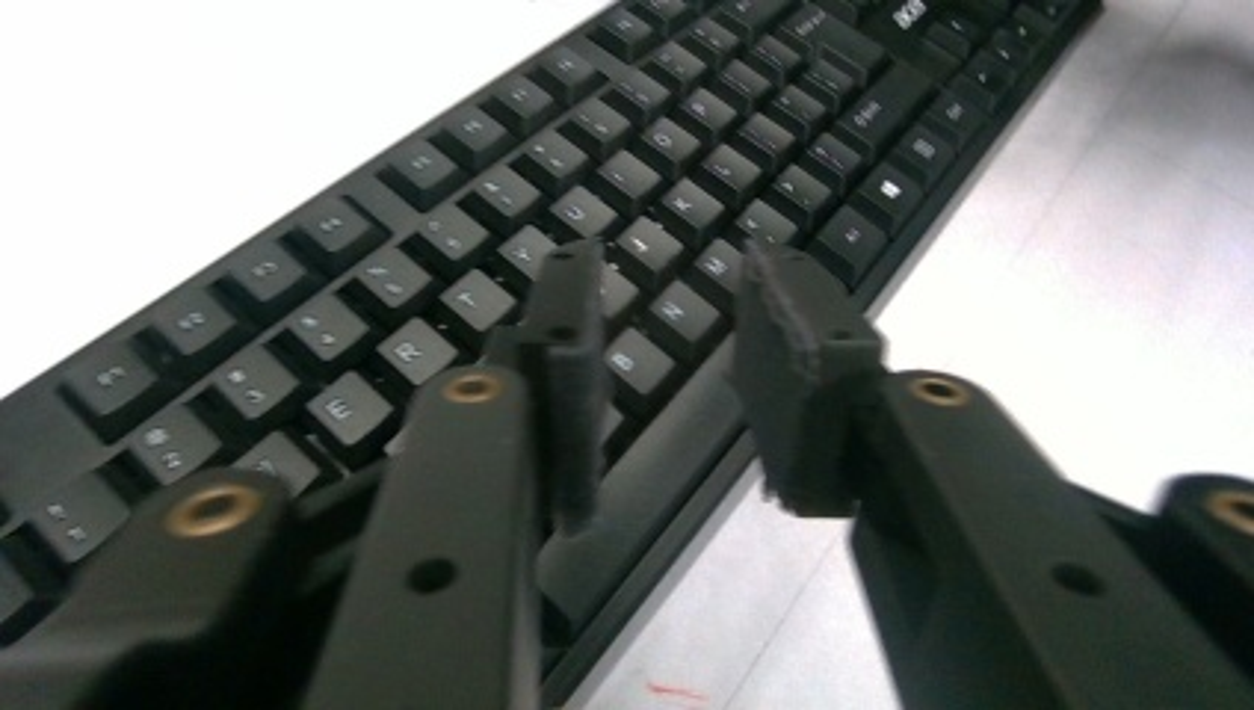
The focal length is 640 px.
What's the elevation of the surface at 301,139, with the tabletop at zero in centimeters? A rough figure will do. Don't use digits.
Zero centimetres
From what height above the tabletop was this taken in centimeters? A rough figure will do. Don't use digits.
Fifteen centimetres
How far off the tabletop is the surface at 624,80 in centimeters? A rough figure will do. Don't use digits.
Two centimetres
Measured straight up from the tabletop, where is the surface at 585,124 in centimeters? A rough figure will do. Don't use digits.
Two centimetres
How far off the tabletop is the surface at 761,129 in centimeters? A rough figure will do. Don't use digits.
Two centimetres
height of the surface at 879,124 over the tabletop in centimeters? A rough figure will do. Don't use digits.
Two centimetres
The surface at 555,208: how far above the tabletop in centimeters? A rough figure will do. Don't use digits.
Two centimetres
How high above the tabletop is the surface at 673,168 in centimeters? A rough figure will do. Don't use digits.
Two centimetres
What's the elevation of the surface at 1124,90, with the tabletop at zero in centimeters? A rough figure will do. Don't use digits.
Zero centimetres
